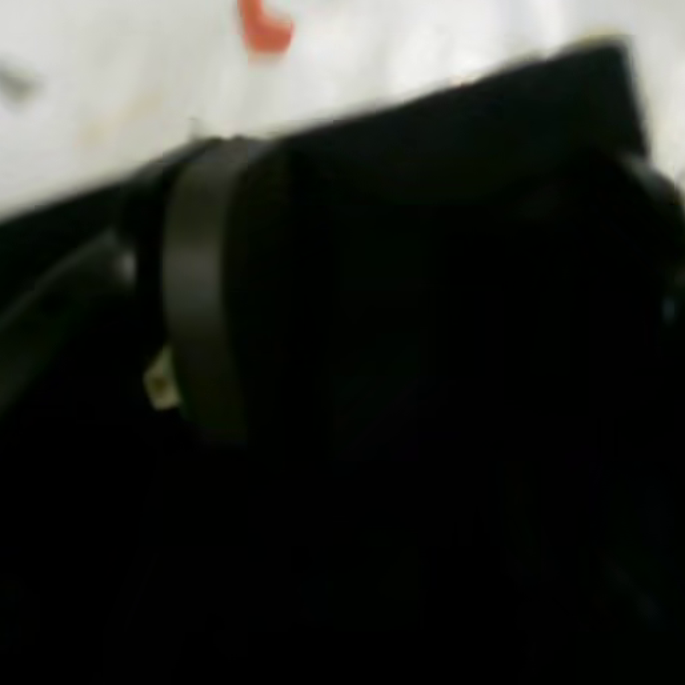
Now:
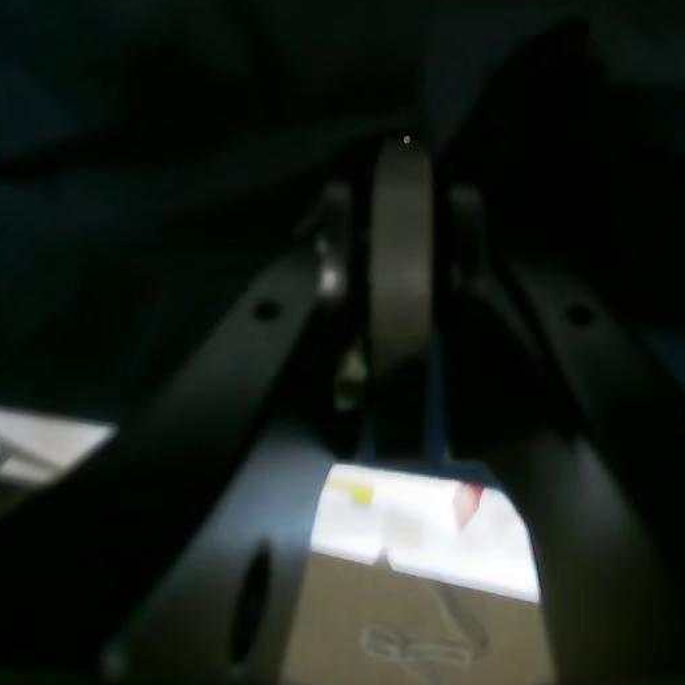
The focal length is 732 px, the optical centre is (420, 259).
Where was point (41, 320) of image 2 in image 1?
out of view
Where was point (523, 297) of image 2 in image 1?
on the gripper
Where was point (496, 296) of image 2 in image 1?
on the gripper
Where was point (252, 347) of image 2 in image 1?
on the gripper
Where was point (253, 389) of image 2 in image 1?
on the gripper
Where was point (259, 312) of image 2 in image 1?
on the gripper
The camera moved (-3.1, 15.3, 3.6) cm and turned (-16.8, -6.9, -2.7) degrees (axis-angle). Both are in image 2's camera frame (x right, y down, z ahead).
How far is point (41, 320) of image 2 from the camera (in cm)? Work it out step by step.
In image 1: out of view, so can't triangulate
Depth ≈ 18.8 cm
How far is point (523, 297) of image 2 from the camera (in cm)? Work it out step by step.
In image 1: it moves with the camera, so can't triangulate
Depth ≈ 8.8 cm
